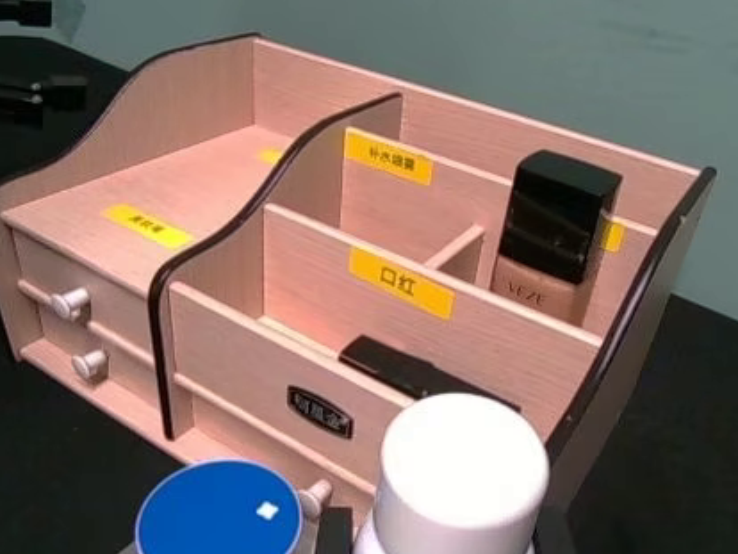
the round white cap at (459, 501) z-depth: 0.125 m.
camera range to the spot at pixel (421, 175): 0.333 m.
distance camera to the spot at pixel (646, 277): 0.245 m.
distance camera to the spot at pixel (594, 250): 0.274 m.
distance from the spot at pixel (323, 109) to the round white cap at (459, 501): 0.328 m.
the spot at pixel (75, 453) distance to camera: 0.319 m.
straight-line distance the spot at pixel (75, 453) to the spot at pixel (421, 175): 0.203 m.
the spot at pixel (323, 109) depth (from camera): 0.419 m.
